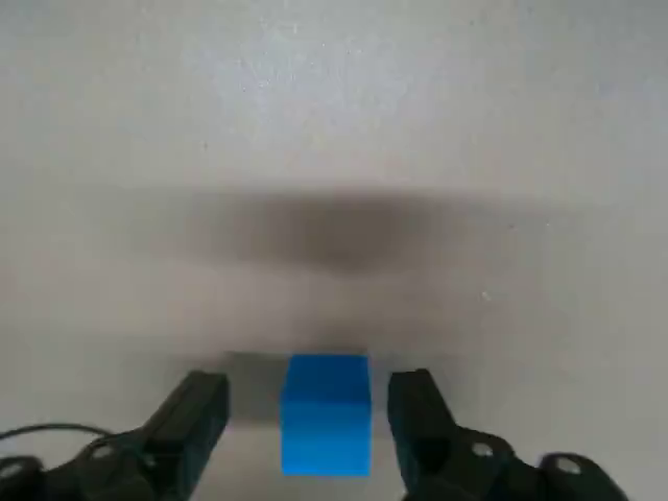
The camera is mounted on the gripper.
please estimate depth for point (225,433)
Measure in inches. 7.7
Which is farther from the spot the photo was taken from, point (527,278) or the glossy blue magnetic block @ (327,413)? point (527,278)
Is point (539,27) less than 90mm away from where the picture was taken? No.
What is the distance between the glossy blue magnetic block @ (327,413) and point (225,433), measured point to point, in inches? 3.0
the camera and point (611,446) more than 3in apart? Yes.
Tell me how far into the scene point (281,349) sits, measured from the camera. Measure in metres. 0.185
